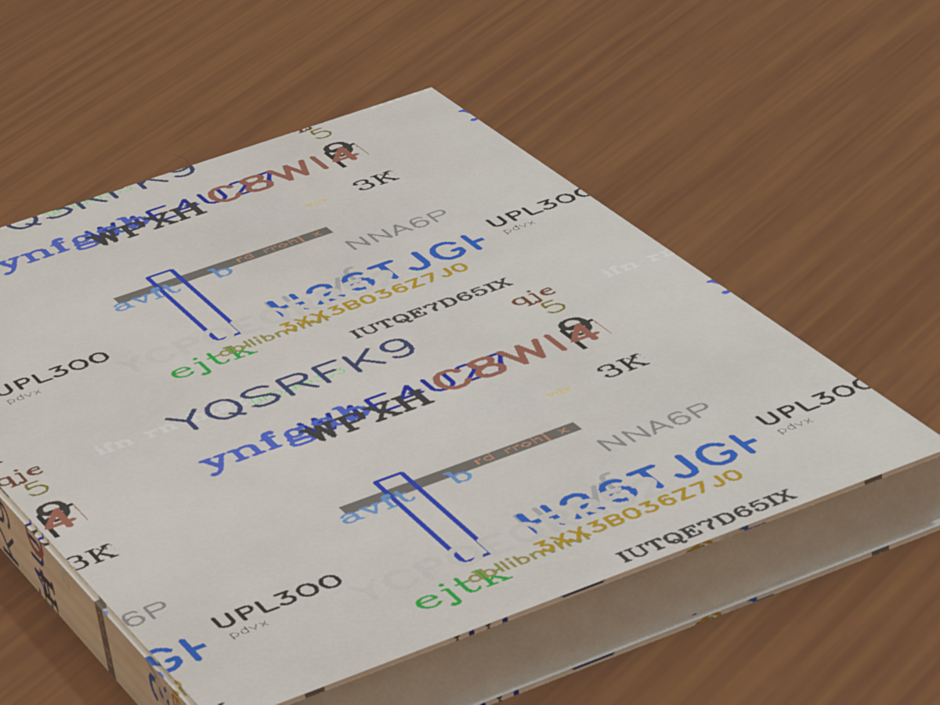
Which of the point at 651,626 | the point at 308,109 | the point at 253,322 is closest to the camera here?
the point at 651,626

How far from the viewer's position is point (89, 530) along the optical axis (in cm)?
72.3

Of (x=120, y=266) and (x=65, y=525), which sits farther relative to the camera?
(x=120, y=266)

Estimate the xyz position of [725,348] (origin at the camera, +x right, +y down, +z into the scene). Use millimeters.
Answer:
(49, -1, 753)

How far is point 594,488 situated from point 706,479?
2.0 cm

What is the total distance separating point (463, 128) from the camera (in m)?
0.86

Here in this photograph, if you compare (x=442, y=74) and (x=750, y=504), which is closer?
(x=750, y=504)

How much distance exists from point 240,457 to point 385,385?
0.04 metres

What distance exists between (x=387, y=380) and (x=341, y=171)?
102mm

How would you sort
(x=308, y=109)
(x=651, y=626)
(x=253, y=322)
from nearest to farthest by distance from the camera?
(x=651, y=626)
(x=253, y=322)
(x=308, y=109)

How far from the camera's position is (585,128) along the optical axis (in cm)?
89.3

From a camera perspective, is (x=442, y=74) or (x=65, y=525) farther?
(x=442, y=74)

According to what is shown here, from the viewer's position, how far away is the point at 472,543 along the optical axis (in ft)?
2.29

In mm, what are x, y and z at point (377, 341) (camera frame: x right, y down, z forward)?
(-18, -2, 776)

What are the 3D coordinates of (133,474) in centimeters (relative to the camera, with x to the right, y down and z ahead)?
(-6.4, 2.3, 74.0)

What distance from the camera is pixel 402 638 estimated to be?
674mm

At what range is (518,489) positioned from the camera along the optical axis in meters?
0.71

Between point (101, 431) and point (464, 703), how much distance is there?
11.4cm

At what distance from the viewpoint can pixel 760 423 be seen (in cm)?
72.5

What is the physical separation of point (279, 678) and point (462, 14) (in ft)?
1.08

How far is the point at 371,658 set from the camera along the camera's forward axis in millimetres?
669

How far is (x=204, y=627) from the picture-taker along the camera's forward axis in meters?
0.69

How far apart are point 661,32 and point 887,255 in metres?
0.14
